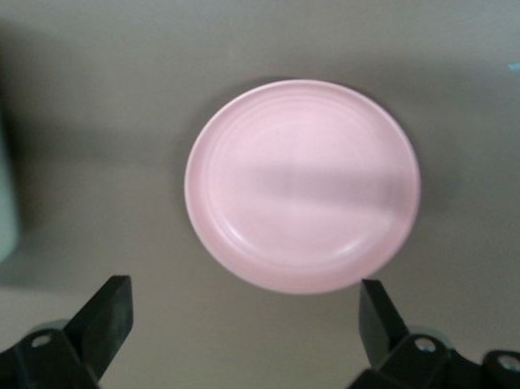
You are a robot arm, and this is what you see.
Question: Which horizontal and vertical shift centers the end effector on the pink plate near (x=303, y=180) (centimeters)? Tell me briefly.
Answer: Jog 4.0 centimetres right and 2.2 centimetres up.

